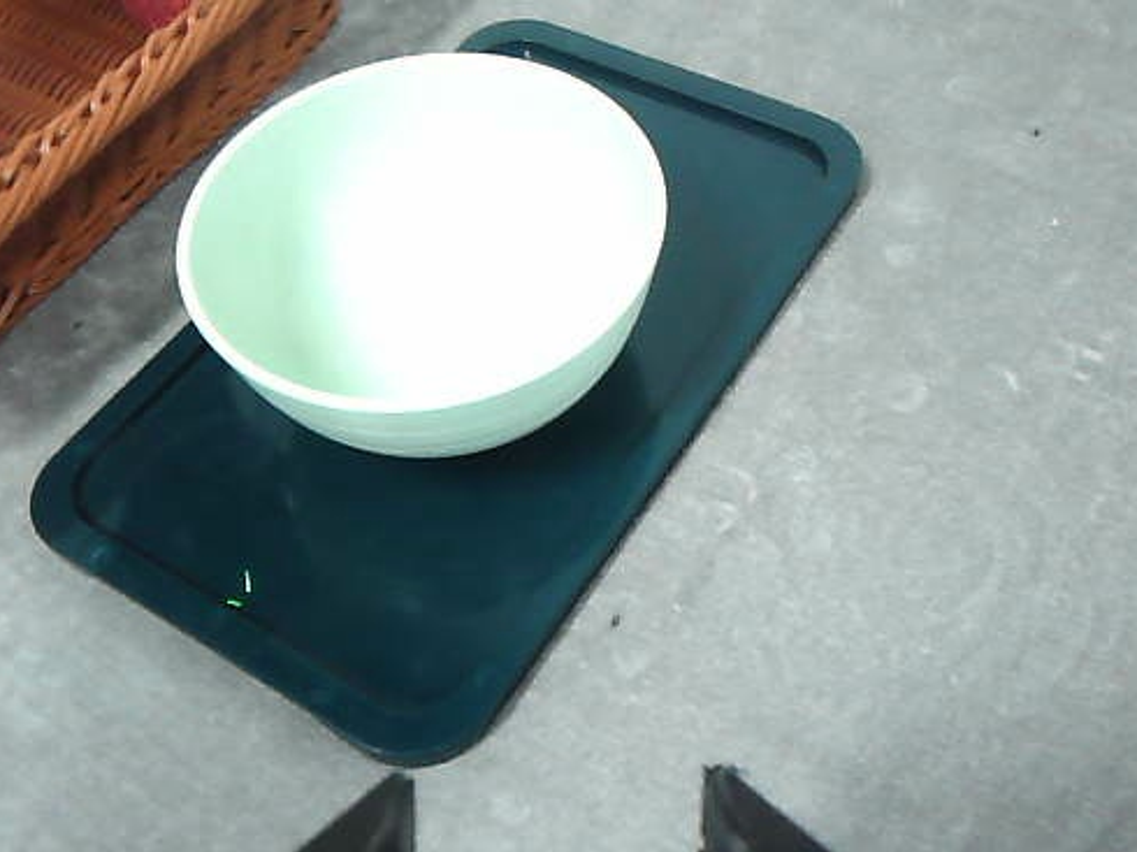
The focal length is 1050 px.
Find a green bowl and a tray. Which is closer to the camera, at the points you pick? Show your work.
Green bowl: pixel (421, 247), depth ≈ 33.8 cm
Tray: pixel (465, 581), depth ≈ 29.9 cm
Comparison: 29.9 < 33.8
Closer: tray
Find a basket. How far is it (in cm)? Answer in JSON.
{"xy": [45, 210], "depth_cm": 33.7}
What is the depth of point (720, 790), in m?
0.12
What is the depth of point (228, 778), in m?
0.28
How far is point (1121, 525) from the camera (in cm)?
29.8
